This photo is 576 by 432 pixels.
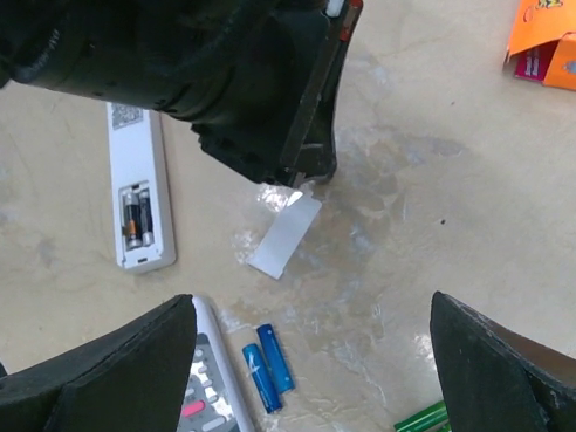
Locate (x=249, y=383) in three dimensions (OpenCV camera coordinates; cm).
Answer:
(-2.4, 10.4, 28.2)

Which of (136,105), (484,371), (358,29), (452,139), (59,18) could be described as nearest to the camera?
(484,371)

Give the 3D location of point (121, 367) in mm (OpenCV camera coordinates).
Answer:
(-33, 30, 92)

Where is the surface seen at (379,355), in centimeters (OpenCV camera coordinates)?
(5.6, 8.4, 27.1)

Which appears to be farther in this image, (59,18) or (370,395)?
(370,395)

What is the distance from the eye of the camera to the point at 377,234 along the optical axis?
30.2 cm

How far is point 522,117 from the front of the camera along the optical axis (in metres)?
0.311

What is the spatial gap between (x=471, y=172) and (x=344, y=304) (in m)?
0.123

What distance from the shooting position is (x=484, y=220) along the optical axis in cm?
28.8

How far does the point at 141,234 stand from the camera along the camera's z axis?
32.3cm

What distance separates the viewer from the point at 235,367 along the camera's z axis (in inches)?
11.36

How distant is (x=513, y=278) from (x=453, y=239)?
0.140ft

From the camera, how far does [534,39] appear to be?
0.965ft

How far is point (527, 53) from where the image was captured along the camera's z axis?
0.327 meters

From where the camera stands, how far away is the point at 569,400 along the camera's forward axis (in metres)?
0.063

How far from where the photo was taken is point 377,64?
35.7cm

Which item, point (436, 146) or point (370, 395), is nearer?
point (370, 395)

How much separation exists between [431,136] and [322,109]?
0.101 meters

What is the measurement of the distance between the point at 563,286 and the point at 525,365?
0.708 feet

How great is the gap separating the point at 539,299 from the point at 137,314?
0.261 m

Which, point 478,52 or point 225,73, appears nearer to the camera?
point 225,73

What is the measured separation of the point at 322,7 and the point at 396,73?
6.35 inches

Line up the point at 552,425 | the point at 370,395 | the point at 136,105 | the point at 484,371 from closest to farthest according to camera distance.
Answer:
the point at 552,425
the point at 484,371
the point at 136,105
the point at 370,395
